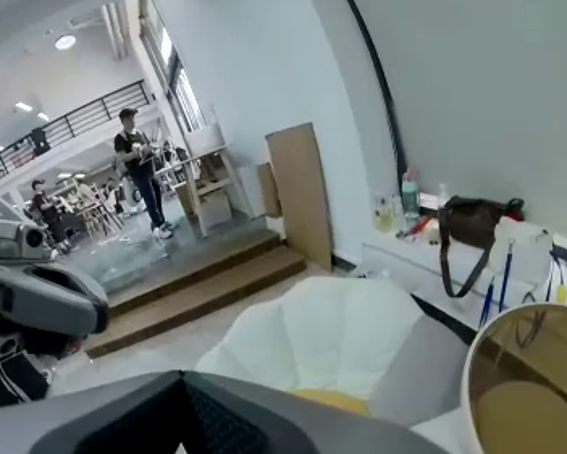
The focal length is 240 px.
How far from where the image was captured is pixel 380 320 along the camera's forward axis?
78.6 cm

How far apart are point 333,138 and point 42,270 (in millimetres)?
1500

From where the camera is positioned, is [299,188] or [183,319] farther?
[299,188]

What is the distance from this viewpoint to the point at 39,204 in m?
3.029

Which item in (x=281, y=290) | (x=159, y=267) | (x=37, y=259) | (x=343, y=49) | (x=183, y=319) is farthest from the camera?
(x=159, y=267)

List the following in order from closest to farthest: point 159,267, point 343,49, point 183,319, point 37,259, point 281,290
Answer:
point 37,259 < point 343,49 < point 183,319 < point 281,290 < point 159,267

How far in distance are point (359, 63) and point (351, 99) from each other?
20.9cm

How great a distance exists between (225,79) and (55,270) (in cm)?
256.8

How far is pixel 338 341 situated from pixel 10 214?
3.035ft

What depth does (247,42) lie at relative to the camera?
1.647m

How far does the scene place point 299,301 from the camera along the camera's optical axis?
0.920 m

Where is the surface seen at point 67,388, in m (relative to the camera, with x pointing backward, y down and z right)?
(-0.979, 1.118, -1.365)

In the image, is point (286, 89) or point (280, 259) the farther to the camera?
point (280, 259)

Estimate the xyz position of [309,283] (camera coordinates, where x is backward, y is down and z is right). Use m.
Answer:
(-0.945, 0.209, 0.102)

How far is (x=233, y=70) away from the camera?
2.021 m

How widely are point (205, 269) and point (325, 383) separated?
4.514 feet

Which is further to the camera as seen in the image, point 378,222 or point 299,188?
point 299,188

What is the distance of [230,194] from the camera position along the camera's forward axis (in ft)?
9.158

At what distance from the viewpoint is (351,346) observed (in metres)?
0.808

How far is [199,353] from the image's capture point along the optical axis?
1.297m

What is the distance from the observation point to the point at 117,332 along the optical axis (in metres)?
1.381

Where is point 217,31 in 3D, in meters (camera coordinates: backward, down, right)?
(-1.888, -1.774, -0.437)

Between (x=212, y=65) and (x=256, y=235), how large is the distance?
1.809 metres
